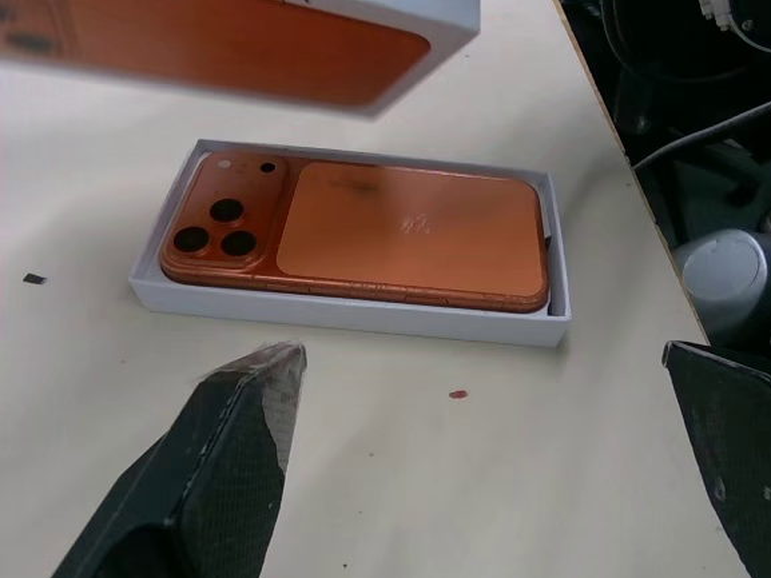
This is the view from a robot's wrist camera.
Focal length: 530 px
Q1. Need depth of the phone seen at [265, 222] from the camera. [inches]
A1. 8.6 in.

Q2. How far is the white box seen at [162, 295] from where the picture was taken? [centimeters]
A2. 21.2 cm.

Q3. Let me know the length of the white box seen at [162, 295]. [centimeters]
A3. 17.3 cm.

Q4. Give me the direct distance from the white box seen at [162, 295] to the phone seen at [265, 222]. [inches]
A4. 2.0 in.

